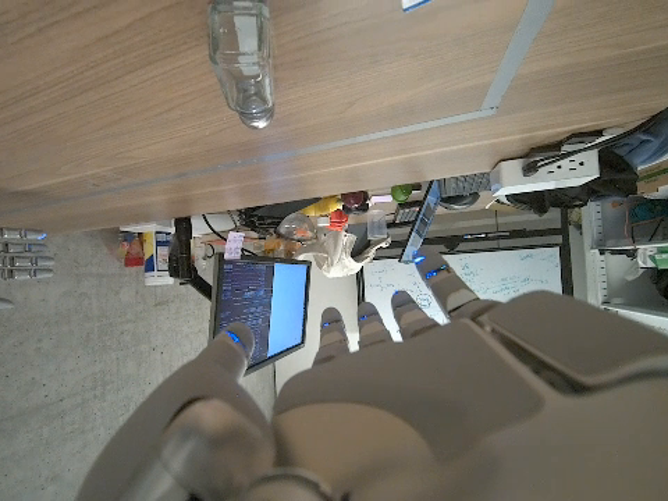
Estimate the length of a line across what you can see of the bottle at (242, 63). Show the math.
Real size ≈ 3.8 cm
Opposite edges: (213, 65), (272, 62)
Size in the image = √((272 - 213)² + (65 - 62)²) = 59 px
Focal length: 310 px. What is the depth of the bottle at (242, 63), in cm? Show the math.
Depth = focal length · real size / size in the image = 310 · 3.8 / 59 = 20.0 cm
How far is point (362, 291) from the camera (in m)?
2.20
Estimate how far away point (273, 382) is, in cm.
269.0
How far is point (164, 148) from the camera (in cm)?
40.5
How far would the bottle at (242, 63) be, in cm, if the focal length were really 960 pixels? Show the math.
Depth = focal length · real size / size in the image = 960 · 3.8 / 59 = 61.8 cm
